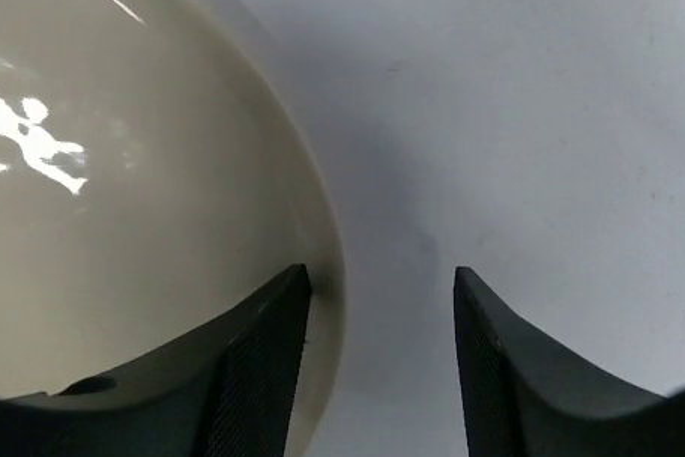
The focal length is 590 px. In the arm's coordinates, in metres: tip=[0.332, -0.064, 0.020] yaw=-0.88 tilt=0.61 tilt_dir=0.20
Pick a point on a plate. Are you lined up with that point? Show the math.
Plate: pixel (123, 179)
Where the gripper would land if lowered vertically: (365, 256)
Error right in the image ≈ -0.056 m
Error up in the image ≈ 0.028 m
Image right, in the arm's axes = (cos(yaw), sin(yaw)) = (cos(-0.88), sin(-0.88)) = (0.637, -0.771)
Image up, in the arm's axes = (-sin(yaw), cos(yaw)) = (0.771, 0.637)
Move = error right × image right + error up × image up = -0.056 × (0.637, -0.771) + 0.028 × (0.771, 0.637) = (-0.014, 0.061) m
New position = tip + move = (0.332, -0.064) + (-0.014, 0.061) = (0.318, -0.003) m
Distance to move = √((-0.014)² + 0.061²) = 0.063 m
Lined up (within 0.02 m)? 0.063 ≥ 0.02, so no
